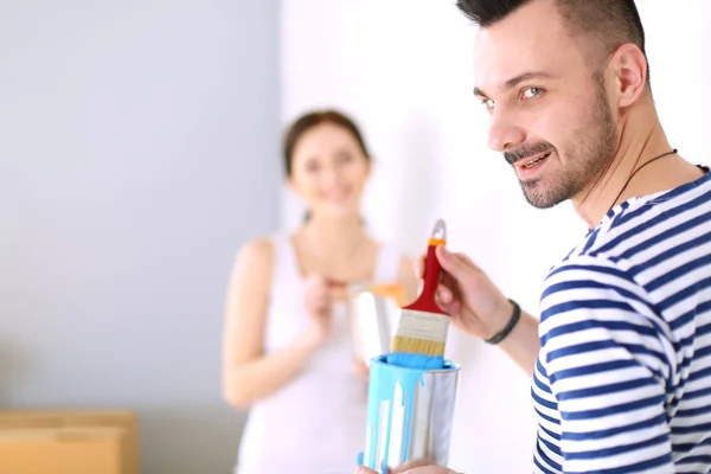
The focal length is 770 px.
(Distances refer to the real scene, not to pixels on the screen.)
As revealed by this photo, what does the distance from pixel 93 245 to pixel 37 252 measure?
0.13 m

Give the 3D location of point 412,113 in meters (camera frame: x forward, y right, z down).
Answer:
(1.34, 0.10, -0.22)

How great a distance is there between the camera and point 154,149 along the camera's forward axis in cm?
197

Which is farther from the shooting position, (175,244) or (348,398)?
(175,244)

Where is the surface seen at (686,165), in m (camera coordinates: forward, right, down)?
(0.60, 0.26, -0.06)

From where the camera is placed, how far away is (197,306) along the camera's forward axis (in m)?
2.02

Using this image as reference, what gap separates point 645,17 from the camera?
776 millimetres

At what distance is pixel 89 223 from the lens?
6.40 ft

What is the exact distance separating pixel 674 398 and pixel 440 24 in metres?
0.79

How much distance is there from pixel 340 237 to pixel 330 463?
404 mm

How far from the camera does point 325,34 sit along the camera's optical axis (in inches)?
69.2

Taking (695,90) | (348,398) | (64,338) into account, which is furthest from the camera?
(64,338)

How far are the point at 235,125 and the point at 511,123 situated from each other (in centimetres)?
149

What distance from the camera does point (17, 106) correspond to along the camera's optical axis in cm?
191

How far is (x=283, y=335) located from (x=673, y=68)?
803 mm

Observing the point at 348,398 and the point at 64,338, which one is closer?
the point at 348,398

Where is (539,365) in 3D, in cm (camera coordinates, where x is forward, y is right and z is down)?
(62, 15, 10)

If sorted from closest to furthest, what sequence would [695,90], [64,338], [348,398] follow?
1. [695,90]
2. [348,398]
3. [64,338]

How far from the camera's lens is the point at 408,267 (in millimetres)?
1367

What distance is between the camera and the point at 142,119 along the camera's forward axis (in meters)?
1.97

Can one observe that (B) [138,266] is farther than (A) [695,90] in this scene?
Yes

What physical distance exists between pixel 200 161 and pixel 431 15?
0.96 meters

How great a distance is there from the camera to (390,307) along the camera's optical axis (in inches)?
46.0
